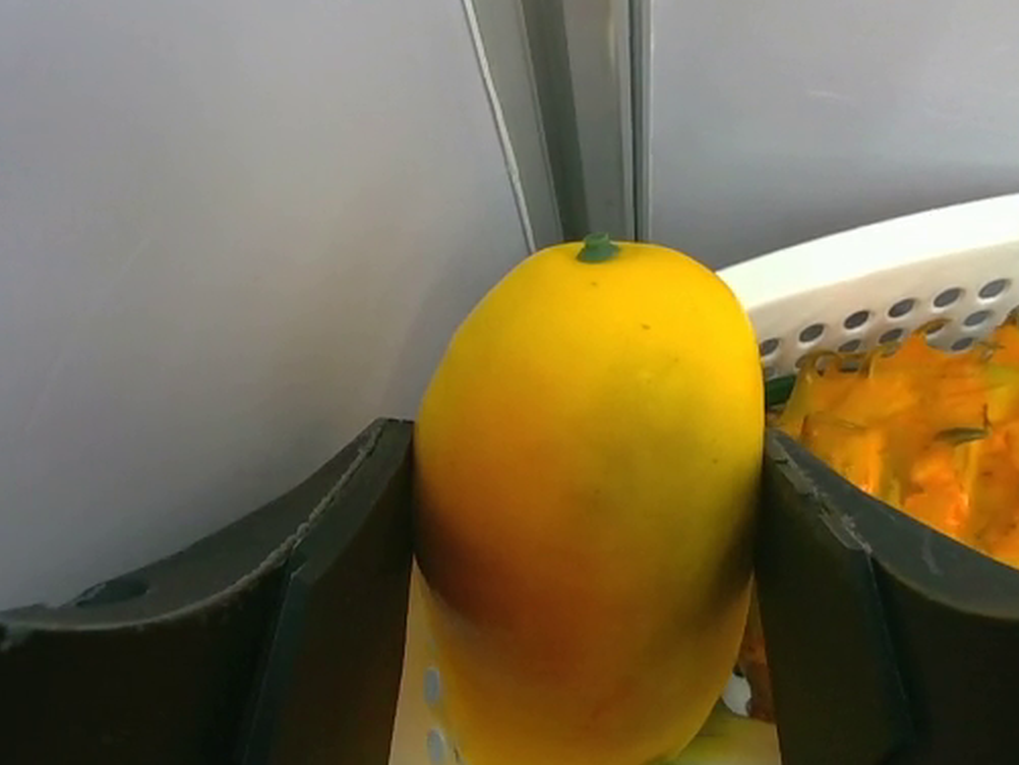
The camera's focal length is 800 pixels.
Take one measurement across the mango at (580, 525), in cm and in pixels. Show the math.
Actual size ≈ 5.2 cm
Opposite edges: (415, 525), (751, 525)
Size in the image = 751 - 415 = 336 px
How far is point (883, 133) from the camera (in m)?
0.197
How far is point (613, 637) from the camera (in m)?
0.115
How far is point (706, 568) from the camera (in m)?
0.117
